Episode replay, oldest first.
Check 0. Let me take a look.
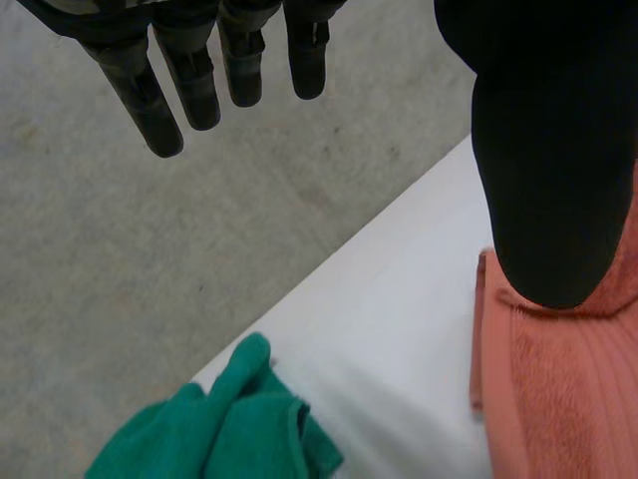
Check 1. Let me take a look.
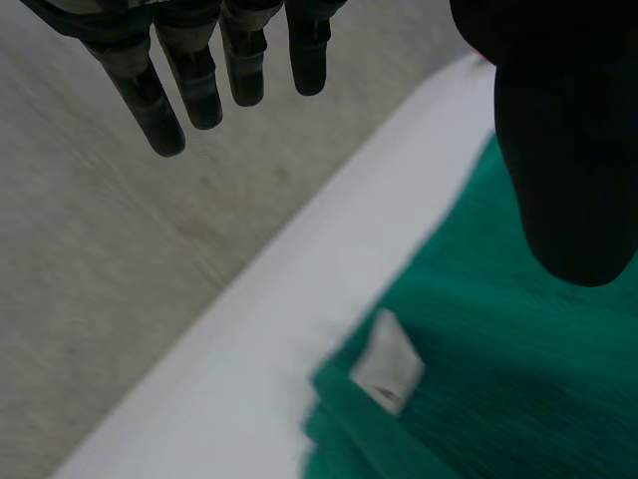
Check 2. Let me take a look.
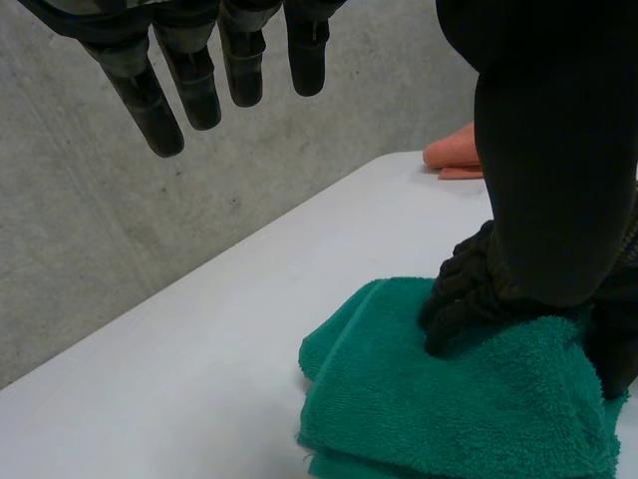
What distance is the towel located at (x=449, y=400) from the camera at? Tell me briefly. Roughly 25 cm.
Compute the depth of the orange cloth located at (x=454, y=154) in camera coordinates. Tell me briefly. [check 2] It's about 67 cm away.
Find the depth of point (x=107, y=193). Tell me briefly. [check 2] 62 cm.
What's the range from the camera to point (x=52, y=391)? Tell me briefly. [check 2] 50 cm or so.
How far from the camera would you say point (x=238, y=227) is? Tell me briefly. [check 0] It's roughly 62 cm from the lens.
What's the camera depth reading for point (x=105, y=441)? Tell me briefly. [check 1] About 47 cm from the camera.
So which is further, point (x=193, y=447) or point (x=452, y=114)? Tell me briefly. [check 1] Point (x=452, y=114), it's more distant.
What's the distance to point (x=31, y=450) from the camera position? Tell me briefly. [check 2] Roughly 40 cm from the viewpoint.
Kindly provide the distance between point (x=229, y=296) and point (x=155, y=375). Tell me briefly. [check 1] About 15 cm apart.
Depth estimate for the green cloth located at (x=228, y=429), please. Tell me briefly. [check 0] Maybe 31 cm.
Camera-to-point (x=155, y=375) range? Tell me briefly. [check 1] It's roughly 54 cm from the lens.
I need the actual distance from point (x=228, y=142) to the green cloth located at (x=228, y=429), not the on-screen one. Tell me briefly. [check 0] Estimated: 43 cm.
